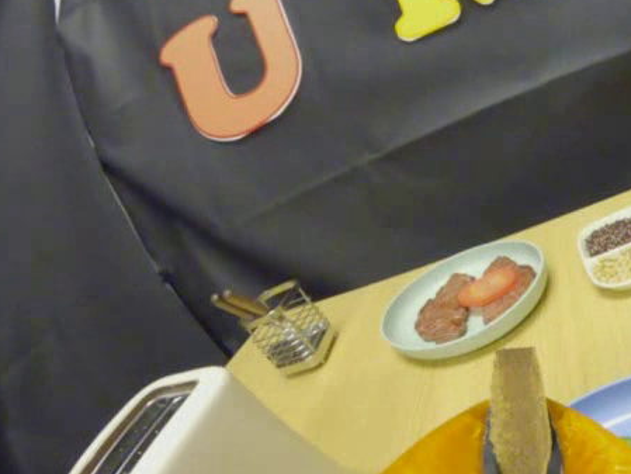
closer to camera: the surface at (538, 146) or the surface at (426, 204)? Reply in plain English.
the surface at (538, 146)
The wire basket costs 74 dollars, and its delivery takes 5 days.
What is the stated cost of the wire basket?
The stated cost of the wire basket is 74 dollars.
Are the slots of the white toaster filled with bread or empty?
They appear empty
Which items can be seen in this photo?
The photo shows a white toaster, a wire basket holding utensils, a plate of food, a divided dish of small grains or seeds, part of a blue dish, an orange object near the gripper, and colorful letters on a dark backdrop.
How far is the surface at (481, 386) from where the picture was taken? Reply in plain English.
Maybe 13.5 inches.
I'm trying to figure out if the surface at (512, 45) or the round pale-green plate at pixel (465, 296) is closer to the camera. Which? Reply in plain English.
The round pale-green plate at pixel (465, 296) is in front.
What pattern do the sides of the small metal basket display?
A crisscross wire lattice
